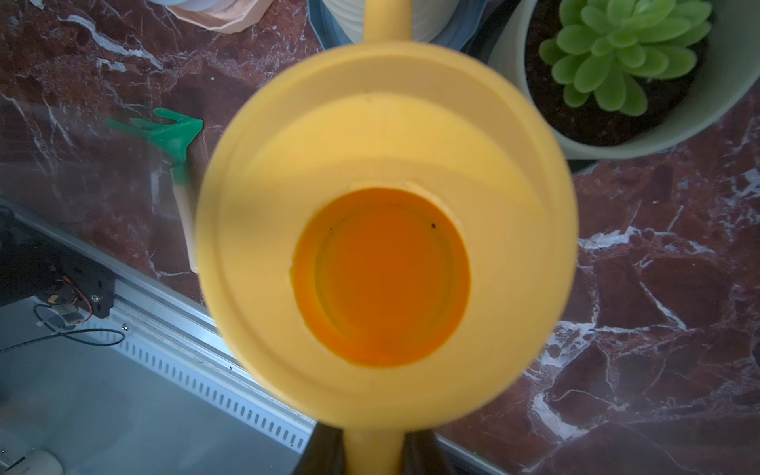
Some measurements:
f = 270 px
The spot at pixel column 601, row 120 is 72 millimeters above the table.
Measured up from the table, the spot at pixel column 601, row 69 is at 87 millimeters.
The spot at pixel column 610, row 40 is 96 millimeters above the table.
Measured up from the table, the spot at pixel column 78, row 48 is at 0 millimeters.
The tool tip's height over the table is 178 millimeters.
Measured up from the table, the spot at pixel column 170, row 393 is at 0 millimeters.
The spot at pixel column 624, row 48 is 92 millimeters above the table.
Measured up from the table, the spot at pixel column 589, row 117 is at 73 millimeters.
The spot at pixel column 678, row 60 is 92 millimeters above the table.
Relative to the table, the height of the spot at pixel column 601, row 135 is 71 millimeters.
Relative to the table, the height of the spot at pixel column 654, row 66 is 94 millimeters.
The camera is 254 millimeters above the table.
